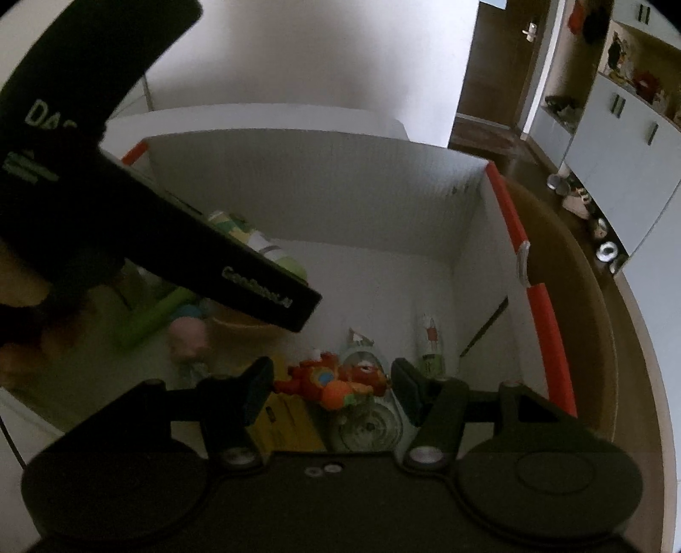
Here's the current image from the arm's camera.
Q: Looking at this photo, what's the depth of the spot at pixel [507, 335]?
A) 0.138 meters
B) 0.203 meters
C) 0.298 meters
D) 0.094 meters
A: A
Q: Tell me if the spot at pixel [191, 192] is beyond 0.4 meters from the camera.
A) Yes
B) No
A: B
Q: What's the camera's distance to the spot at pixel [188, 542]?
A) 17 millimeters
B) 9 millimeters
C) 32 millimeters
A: C
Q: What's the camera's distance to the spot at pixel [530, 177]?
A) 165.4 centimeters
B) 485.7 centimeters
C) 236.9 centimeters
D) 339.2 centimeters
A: A
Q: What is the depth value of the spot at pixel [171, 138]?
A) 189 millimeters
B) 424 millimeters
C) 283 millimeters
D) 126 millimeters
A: A
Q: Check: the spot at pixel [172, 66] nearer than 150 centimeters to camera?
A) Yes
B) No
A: A
